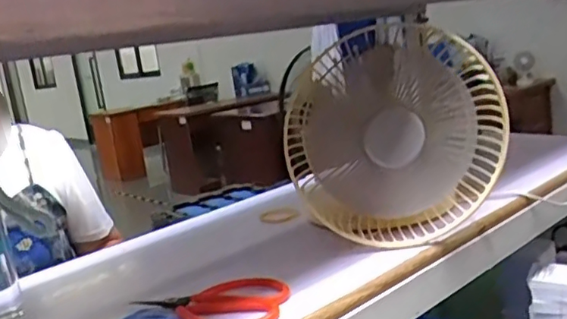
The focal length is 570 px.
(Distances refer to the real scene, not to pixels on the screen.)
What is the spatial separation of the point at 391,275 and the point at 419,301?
0.046m

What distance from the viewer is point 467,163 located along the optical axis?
1.814ft

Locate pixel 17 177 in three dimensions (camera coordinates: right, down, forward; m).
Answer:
(-0.438, 0.029, 0.944)

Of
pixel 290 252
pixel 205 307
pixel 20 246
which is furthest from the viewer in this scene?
pixel 20 246

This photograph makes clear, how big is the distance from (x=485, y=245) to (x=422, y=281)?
0.111 metres

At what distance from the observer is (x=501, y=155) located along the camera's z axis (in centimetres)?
51.8

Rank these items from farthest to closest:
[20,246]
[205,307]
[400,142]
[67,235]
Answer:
[67,235] > [20,246] > [400,142] > [205,307]

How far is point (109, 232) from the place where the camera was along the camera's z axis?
106.9 cm

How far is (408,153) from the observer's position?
515mm

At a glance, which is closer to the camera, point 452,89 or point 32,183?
point 452,89

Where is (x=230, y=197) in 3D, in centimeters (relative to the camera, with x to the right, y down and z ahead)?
(-10.4, 7.4, 110.9)

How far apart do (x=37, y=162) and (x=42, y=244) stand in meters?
0.143

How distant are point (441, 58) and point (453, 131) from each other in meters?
0.079

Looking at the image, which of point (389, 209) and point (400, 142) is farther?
point (389, 209)

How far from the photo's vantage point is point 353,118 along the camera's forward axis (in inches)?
22.65

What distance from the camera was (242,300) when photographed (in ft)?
1.471

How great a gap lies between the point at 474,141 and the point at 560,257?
16.54 inches

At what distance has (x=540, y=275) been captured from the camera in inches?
27.77

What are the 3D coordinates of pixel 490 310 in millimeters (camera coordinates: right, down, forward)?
(298, 217, 824)

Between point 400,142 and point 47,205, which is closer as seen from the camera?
point 400,142

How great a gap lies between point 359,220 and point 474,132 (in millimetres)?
137

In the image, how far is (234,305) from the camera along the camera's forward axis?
446 mm

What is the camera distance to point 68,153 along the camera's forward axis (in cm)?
103.6
